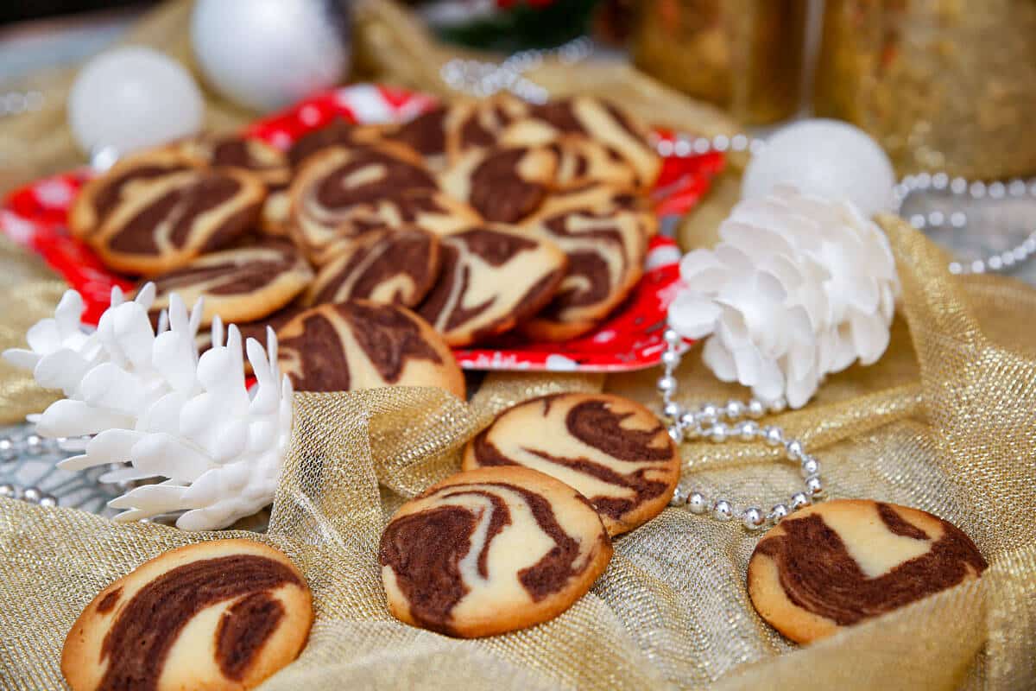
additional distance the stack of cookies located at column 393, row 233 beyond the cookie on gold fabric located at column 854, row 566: 124 mm
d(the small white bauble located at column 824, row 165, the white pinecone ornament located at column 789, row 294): 88 mm
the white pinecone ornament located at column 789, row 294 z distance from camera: 441 mm
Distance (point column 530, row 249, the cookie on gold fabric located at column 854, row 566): 168 mm
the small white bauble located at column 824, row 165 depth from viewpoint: 510 mm
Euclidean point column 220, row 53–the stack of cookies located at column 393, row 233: 210 mm
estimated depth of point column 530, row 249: 493 mm
